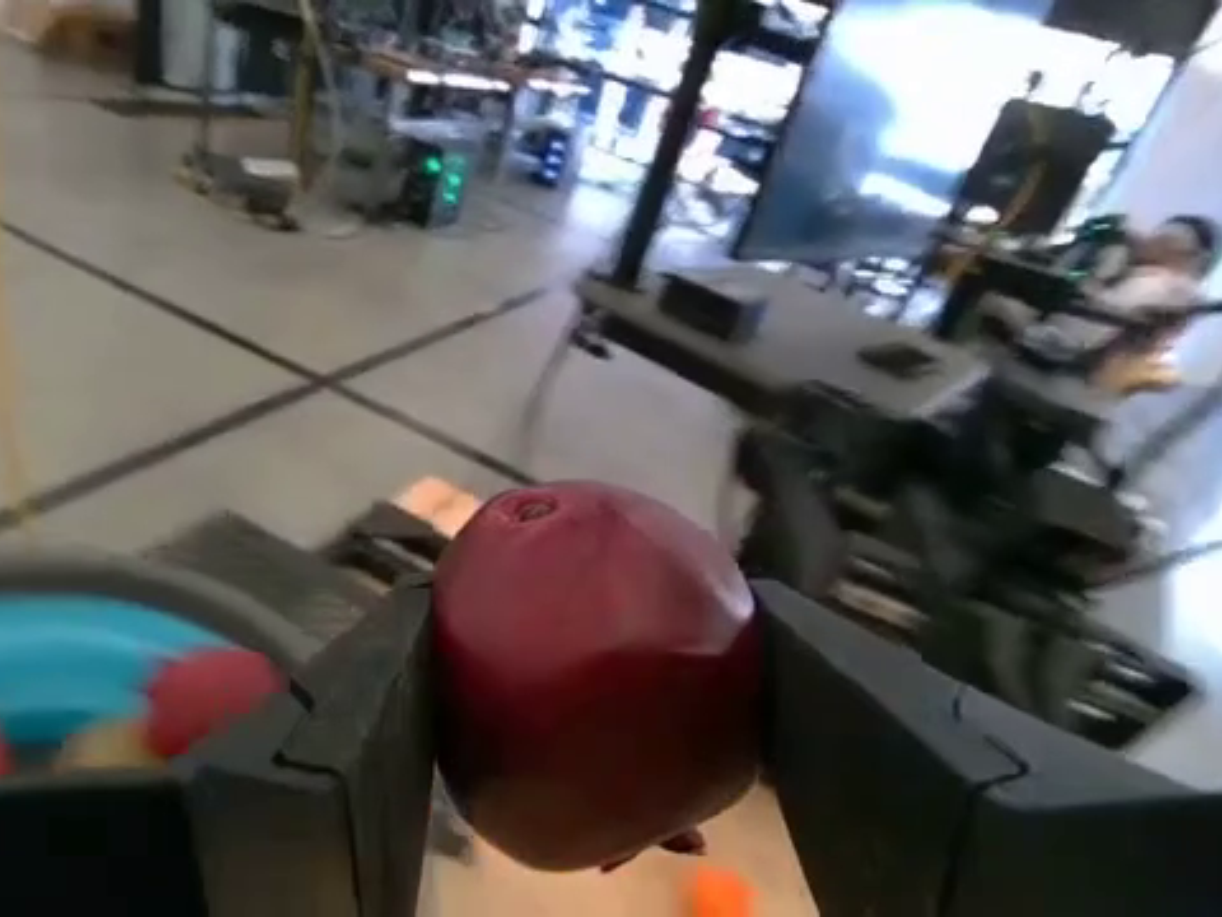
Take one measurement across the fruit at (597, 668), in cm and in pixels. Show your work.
Real size ≈ 4.4 cm
Edges: (593, 484), (602, 863)
Apparent size = sqrt((602 - 593)^2 + (863 - 484)^2) = 379 px
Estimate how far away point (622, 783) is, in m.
0.09
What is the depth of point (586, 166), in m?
5.63
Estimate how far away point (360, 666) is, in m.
0.08
